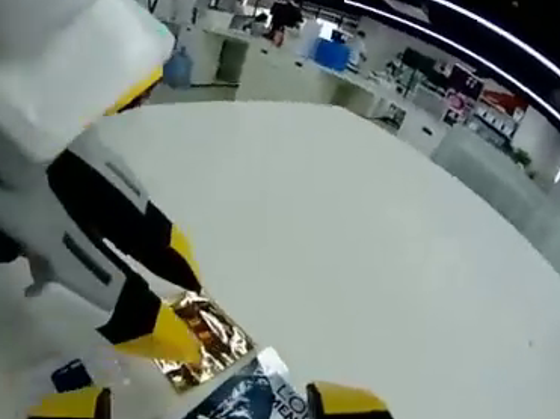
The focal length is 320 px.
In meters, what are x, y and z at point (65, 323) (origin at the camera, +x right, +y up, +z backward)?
(-0.133, -0.071, -0.157)

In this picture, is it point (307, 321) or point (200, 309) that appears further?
point (307, 321)

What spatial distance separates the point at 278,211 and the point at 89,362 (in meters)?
0.24

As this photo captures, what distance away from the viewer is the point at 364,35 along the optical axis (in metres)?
5.05

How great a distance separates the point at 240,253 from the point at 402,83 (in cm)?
527.8

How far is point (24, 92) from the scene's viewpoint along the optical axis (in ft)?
0.20

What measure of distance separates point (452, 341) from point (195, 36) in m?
3.65

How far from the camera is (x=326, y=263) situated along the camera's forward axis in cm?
30.2

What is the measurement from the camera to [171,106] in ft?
1.76

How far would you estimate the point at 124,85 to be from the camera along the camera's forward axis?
0.08m

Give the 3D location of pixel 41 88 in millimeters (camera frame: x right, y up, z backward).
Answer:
(-61, 36, -63)

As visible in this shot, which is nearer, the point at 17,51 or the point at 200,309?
the point at 17,51

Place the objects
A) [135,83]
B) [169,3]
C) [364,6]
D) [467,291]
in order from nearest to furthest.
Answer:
[135,83] → [467,291] → [169,3] → [364,6]

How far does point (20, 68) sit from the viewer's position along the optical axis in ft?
0.19

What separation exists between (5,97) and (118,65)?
0.110 ft

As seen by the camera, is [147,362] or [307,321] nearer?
[147,362]

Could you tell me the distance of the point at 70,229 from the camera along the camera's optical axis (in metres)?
0.10

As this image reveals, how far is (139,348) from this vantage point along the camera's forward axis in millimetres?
127

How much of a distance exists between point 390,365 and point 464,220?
47.3cm

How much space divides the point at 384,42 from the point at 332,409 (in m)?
6.03

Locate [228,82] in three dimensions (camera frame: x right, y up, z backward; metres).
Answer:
(-0.544, 1.530, -3.542)

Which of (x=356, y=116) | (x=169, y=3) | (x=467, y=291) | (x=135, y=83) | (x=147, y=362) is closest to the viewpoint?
(x=135, y=83)

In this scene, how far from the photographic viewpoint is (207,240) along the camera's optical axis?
10.64 inches
